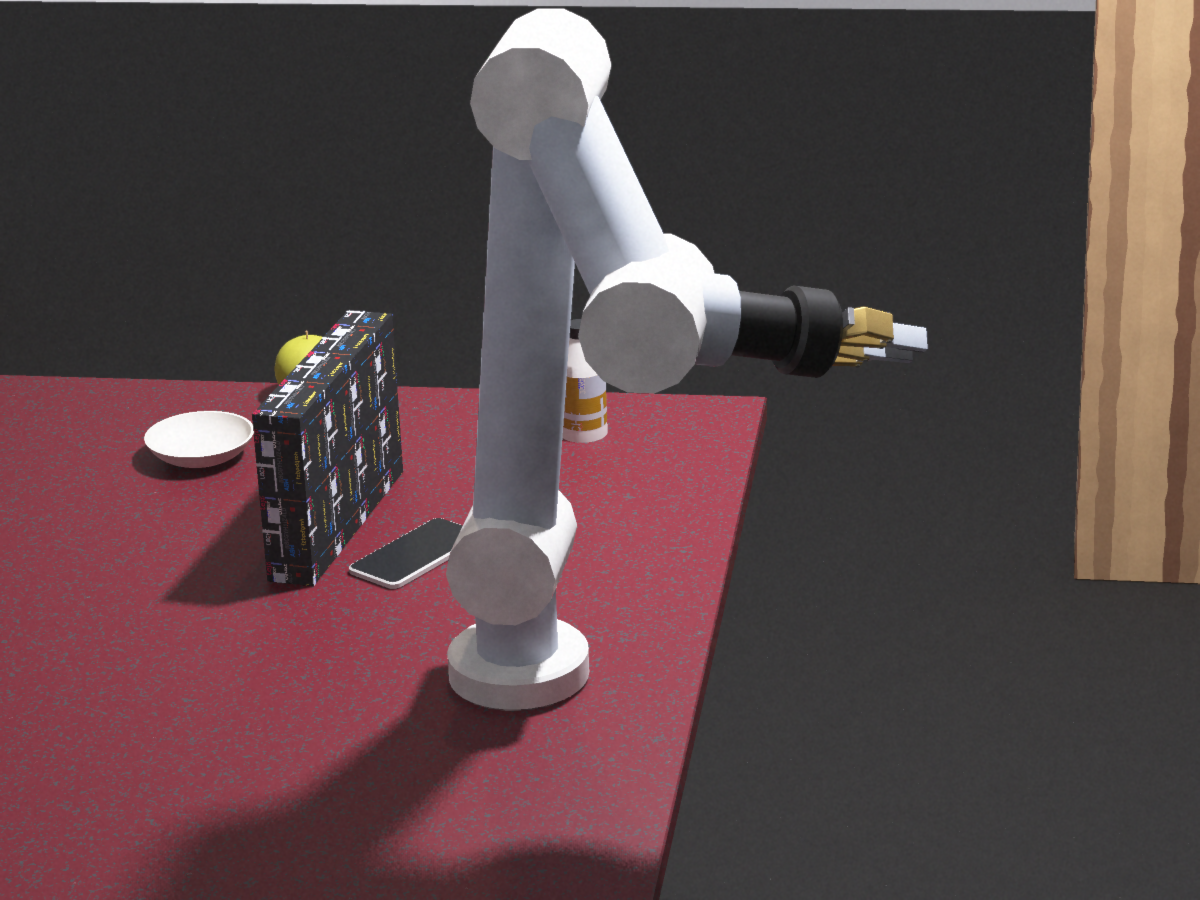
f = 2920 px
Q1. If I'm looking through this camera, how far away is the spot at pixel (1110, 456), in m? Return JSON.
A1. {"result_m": 4.67}

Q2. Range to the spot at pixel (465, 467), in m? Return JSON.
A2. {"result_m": 3.34}

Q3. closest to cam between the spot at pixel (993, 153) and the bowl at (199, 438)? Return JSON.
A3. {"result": "bowl at (199, 438)"}

